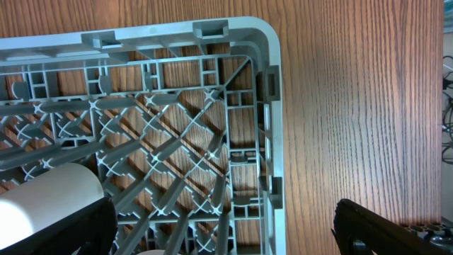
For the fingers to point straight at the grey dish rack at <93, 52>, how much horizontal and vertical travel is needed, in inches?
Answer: left by 5.2, up by 1.7
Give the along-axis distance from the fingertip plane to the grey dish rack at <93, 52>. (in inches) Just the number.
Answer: 6.6
